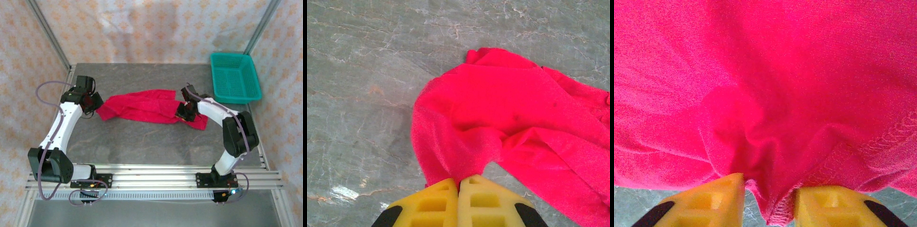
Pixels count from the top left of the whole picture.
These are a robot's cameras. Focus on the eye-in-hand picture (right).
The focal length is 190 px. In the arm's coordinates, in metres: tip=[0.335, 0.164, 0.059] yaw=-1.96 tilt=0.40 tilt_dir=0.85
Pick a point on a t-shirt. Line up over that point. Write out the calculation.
T-shirt: pixel (770, 71)
Going straight down, the gripper lands at: (768, 181)
Gap right in the image: about -0.005 m
Gap up in the image: about 0.053 m
Image right, in the arm's axes = (cos(yaw), sin(yaw)) = (cos(-1.96), sin(-1.96)) = (-0.379, -0.925)
Image up, in the arm's axes = (-sin(yaw), cos(yaw)) = (0.925, -0.379)
Move = gap right * image right + gap up * image up = -0.005 * (-0.379, -0.925) + 0.053 * (0.925, -0.379) = (0.051, -0.015) m
New position = tip + move = (0.335, 0.164) + (0.051, -0.015) = (0.386, 0.149) m
Distance to move = sqrt(0.051^2 + (-0.015)^2) = 0.053 m
Lined up before the move (within 0.02 m)? 0.053 >= 0.02, so no
